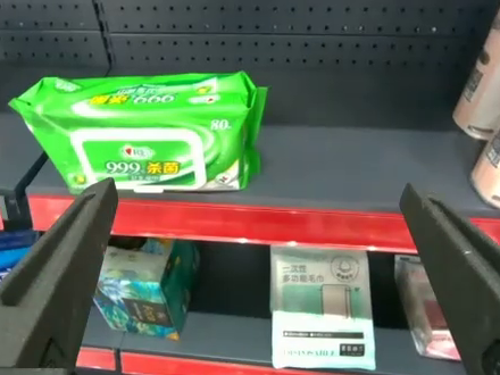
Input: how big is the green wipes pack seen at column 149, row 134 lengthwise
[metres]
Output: Estimated 0.197 metres.
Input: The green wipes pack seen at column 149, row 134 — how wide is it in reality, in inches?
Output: Maybe 4.1 inches.
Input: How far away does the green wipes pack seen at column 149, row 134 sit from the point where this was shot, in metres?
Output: I'd estimate 0.310 metres.
